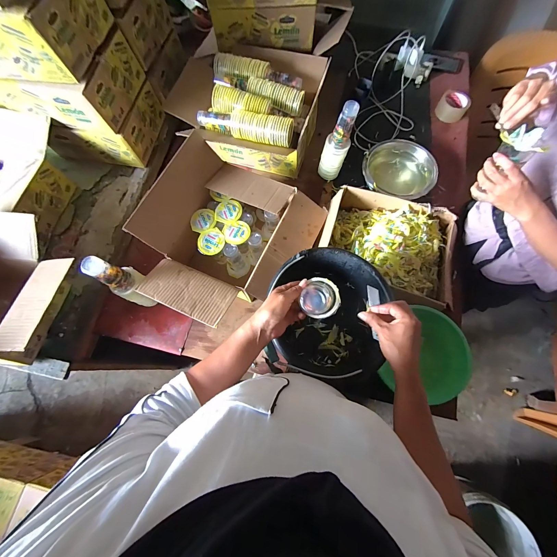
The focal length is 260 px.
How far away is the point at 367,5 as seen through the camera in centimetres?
123.4

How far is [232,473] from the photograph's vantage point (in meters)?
0.217

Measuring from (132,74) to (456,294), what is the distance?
115.7cm

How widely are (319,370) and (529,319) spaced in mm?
1397

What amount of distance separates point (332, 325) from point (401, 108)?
0.861m

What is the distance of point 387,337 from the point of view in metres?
0.435

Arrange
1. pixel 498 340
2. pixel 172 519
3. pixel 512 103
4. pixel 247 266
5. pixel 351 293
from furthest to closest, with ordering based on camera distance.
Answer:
pixel 498 340, pixel 247 266, pixel 351 293, pixel 512 103, pixel 172 519

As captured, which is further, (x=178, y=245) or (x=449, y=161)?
(x=449, y=161)

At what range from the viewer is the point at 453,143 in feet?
2.964

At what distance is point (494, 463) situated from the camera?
1.140 metres

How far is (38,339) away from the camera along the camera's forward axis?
2.178 ft

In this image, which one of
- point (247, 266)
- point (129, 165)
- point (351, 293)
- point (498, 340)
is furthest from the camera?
point (498, 340)

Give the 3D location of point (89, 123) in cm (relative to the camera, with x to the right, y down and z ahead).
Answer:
(-53.9, -44.4, 74.7)

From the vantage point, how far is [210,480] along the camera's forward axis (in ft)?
0.689

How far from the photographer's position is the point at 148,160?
35.47 inches

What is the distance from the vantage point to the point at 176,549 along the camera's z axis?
0.160 meters

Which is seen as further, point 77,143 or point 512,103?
point 77,143

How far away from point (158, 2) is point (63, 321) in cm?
98.8

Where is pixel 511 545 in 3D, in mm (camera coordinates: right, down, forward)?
(821, 941, 920)

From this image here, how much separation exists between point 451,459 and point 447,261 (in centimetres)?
108.0

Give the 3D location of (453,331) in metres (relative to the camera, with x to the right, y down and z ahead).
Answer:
(0.449, 0.137, 0.671)

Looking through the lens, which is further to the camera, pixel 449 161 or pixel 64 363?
pixel 449 161

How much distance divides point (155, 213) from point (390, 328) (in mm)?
603
